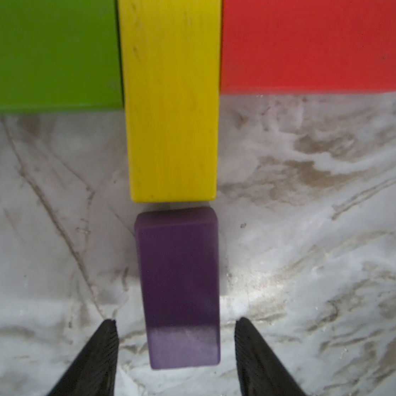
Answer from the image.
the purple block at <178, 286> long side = 62 mm
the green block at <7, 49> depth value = 67 mm
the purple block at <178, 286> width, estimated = 29 mm
